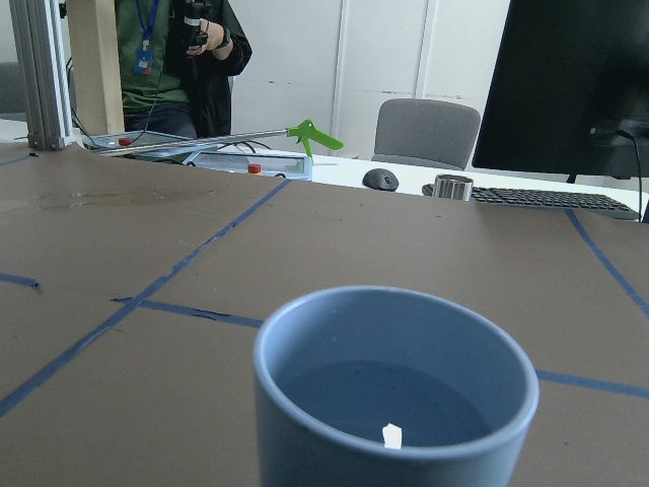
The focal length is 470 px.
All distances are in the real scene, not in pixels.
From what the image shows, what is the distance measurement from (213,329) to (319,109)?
235.5 cm

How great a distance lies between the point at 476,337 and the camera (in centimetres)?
15.3

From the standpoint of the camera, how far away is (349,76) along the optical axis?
2.463m

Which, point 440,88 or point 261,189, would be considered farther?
point 440,88

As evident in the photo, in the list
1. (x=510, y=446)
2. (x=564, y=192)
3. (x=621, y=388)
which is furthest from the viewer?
(x=564, y=192)

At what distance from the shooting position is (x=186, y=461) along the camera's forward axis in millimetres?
222

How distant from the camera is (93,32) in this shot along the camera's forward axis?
1.323 meters

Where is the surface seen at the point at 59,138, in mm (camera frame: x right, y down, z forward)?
(-421, -164, 740)

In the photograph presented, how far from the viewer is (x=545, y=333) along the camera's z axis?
35.3 centimetres

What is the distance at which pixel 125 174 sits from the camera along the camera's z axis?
2.233 feet

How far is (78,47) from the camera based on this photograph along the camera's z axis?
134.1 cm

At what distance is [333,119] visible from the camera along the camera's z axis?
255.3 cm

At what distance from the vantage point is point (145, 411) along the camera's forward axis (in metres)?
0.249

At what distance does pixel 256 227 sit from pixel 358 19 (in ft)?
7.085

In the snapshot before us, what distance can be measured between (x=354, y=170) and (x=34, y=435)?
106.8 centimetres

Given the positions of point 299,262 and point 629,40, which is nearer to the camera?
point 299,262

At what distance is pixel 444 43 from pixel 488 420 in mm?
2477

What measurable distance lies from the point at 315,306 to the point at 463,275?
0.310 m

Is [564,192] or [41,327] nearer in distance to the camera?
[41,327]

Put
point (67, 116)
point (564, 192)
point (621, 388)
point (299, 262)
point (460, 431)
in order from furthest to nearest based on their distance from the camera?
point (564, 192)
point (67, 116)
point (299, 262)
point (621, 388)
point (460, 431)

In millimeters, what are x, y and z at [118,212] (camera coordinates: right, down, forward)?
(-235, -33, 531)

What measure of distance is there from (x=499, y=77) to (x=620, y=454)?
557 mm

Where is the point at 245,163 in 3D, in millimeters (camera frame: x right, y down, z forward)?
(-187, -183, 1101)
